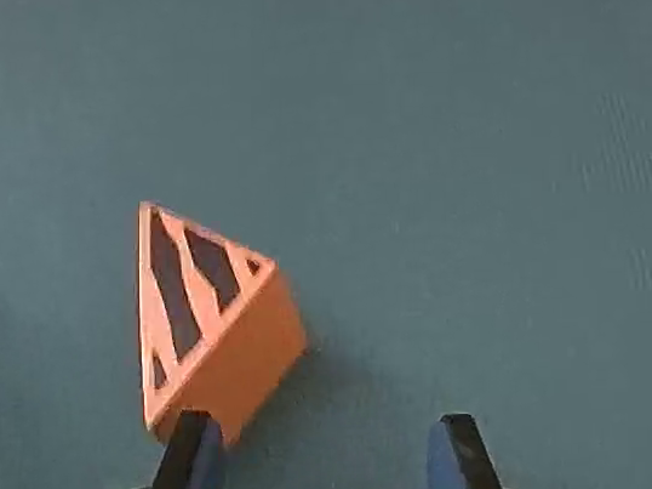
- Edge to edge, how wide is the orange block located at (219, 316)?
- Around 0.034 m
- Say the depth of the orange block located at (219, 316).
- Around 0.144 m
